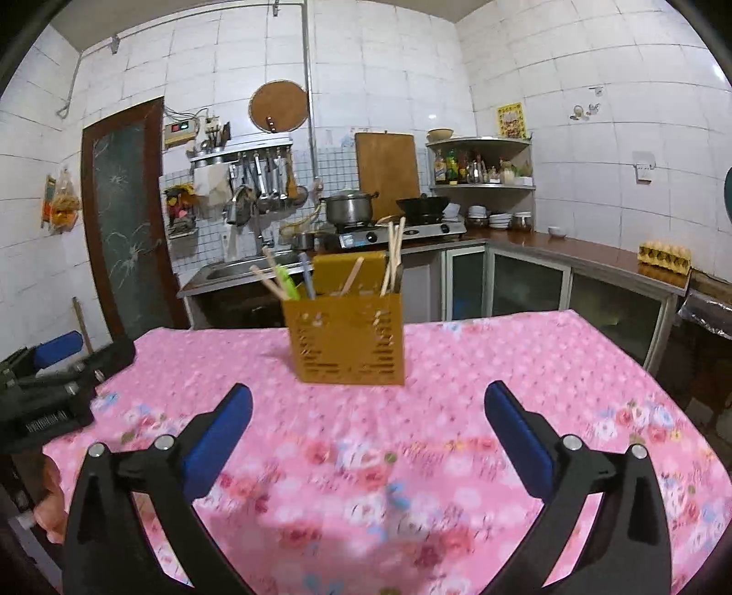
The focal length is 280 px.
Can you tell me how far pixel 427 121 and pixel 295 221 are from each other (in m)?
1.195

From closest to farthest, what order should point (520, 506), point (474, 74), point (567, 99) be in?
point (520, 506), point (567, 99), point (474, 74)

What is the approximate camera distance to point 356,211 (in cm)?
132.9

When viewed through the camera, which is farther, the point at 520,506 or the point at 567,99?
the point at 567,99

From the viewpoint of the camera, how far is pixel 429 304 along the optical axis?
1489 mm

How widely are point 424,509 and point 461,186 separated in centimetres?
181.5

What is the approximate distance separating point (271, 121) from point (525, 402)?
172.5cm

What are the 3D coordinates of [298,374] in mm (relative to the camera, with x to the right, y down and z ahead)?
(-98, 105, 387)

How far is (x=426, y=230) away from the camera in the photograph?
1353mm

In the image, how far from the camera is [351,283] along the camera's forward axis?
1.314 ft

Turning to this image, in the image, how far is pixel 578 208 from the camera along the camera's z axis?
128.8 cm

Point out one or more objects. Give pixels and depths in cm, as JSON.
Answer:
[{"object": "chopsticks", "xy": [394, 256], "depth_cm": 38.6}, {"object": "yellow holder", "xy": [348, 339], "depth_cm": 35.4}]

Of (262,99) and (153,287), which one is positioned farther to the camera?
(153,287)

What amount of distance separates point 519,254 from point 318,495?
1338mm

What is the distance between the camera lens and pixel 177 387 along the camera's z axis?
37.2 centimetres

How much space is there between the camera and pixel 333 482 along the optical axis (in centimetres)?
22.6

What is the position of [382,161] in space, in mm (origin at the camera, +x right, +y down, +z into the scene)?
(100, -889, 1649)

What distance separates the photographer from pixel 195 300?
1.000 m
